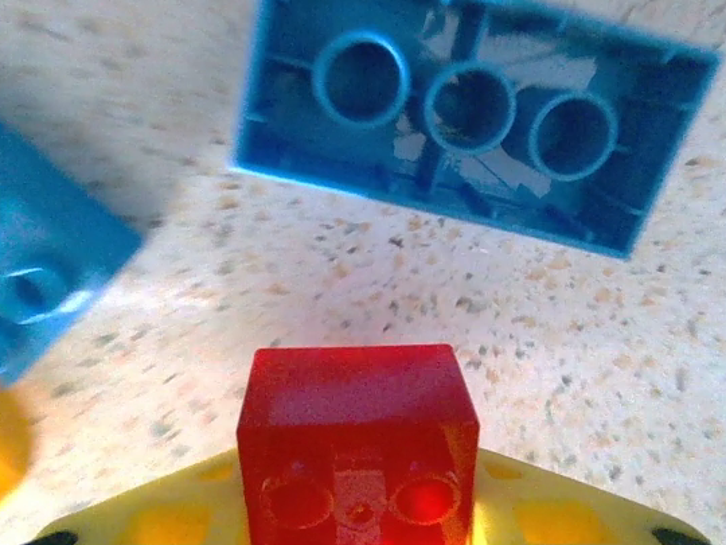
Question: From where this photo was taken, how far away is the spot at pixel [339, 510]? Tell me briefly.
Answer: Roughly 7.1 cm.

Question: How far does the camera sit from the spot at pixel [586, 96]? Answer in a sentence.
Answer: It's roughly 7.6 cm from the lens.

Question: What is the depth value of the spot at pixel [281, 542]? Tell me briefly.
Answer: About 7.1 cm from the camera.

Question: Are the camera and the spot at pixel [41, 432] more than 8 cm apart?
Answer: Yes.

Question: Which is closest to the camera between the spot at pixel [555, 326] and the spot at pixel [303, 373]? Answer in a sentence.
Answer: The closer one is the spot at pixel [303, 373].

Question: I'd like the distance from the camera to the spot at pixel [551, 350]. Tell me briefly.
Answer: 11.9 cm.

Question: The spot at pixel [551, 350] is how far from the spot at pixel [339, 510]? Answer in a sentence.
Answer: I'd say 6.8 cm.

